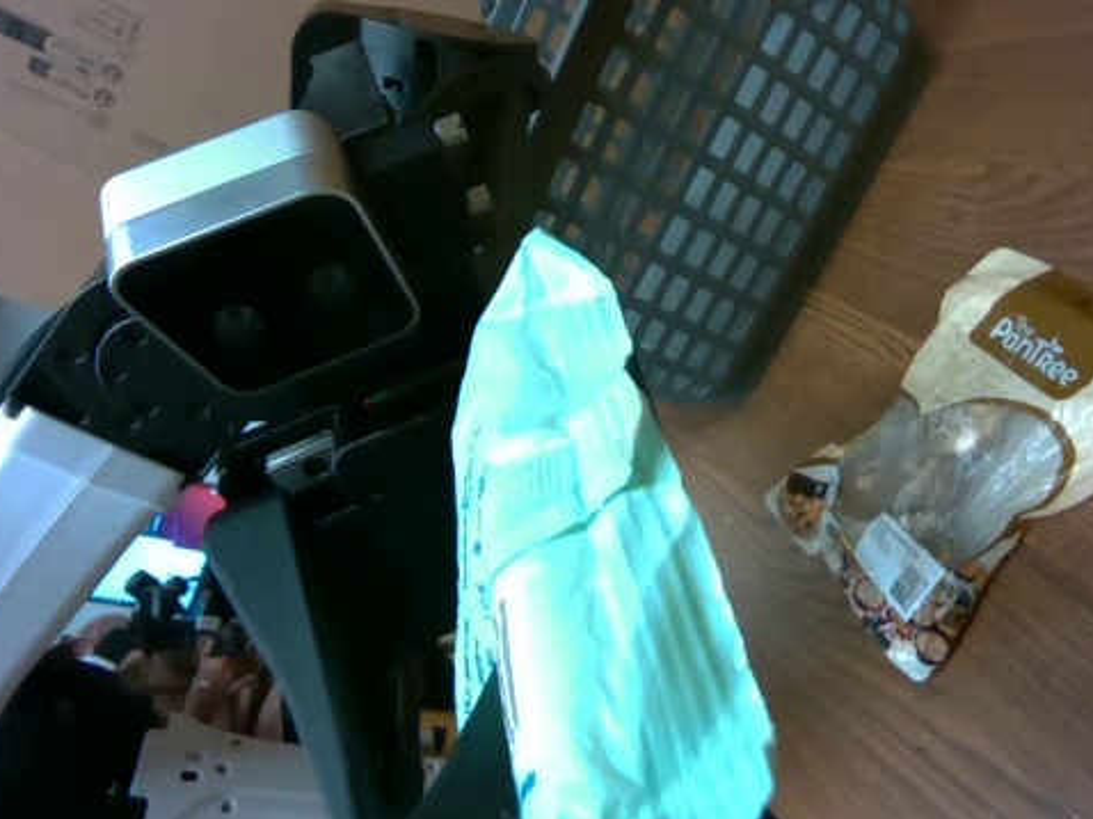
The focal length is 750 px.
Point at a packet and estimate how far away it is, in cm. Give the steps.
Pixel: (1059, 376)
Endpoints: (918, 356), (1068, 507)
Apparent span = sqrt((1068 - 918)^2 + (507 - 356)^2) = 213 px
True span ≈ 11.4 cm
Distance = focal length * true span / apparent span = 750 * 11.4 / 213 = 40.1 cm
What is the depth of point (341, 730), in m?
0.13
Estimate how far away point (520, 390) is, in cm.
8.6
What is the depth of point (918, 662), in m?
0.41
